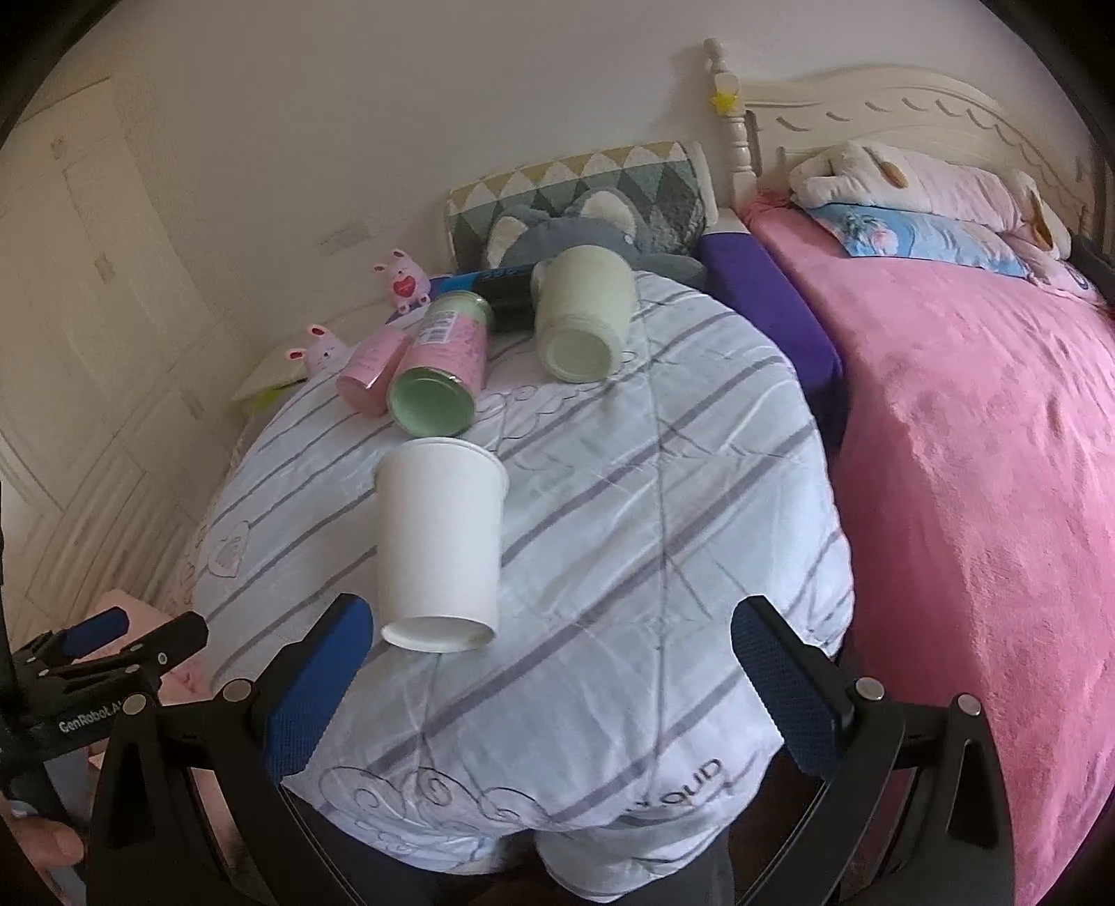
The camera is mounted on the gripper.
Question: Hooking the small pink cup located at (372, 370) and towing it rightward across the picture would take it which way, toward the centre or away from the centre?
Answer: toward the centre

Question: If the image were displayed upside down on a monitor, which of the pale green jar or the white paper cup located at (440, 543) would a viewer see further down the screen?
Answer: the pale green jar

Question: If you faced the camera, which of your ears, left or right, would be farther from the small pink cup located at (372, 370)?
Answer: left

